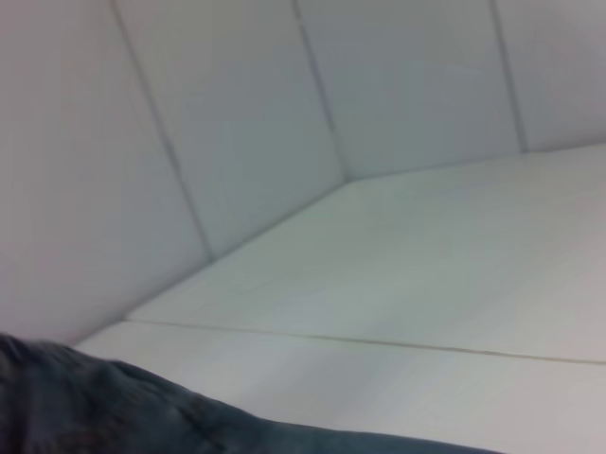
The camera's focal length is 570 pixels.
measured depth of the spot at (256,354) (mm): 584
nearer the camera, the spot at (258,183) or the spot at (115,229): spot at (115,229)
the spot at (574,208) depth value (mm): 674
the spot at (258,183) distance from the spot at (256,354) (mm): 510
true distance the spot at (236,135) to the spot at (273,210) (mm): 157
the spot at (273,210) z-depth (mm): 1073
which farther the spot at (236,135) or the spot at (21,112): spot at (236,135)
